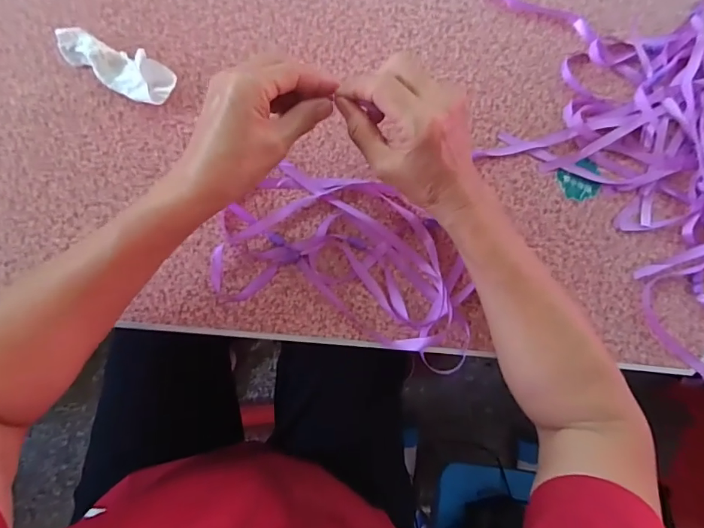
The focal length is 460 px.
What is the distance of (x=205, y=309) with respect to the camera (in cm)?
40.3

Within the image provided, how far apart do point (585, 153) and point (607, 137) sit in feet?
0.086

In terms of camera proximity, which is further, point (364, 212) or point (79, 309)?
point (364, 212)

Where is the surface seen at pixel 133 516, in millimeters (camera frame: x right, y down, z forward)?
(-145, 168, 303)

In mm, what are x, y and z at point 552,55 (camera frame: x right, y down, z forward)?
(204, -212, 468)

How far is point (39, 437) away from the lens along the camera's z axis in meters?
1.022

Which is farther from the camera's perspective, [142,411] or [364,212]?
[142,411]

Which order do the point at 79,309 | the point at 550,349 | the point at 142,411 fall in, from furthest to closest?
1. the point at 142,411
2. the point at 550,349
3. the point at 79,309

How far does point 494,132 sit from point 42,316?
1.347 feet

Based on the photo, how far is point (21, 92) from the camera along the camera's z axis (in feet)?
1.355

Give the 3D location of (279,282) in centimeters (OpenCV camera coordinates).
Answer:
(-6.5, 1.7, 41.1)

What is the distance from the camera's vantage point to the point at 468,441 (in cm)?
105.9

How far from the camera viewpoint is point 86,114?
1.370 feet

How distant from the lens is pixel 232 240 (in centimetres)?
41.3

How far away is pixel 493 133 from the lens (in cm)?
45.1

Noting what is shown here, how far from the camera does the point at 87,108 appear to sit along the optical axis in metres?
0.419

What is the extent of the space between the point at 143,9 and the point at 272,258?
0.893 ft

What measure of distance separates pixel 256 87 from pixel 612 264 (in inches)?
14.11

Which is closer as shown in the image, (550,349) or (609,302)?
(550,349)

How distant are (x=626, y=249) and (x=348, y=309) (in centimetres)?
27.4

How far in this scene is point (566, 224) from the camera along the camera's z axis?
1.454 feet

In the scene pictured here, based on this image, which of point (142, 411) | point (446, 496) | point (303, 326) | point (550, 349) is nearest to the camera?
point (550, 349)

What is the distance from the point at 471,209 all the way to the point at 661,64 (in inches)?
11.56
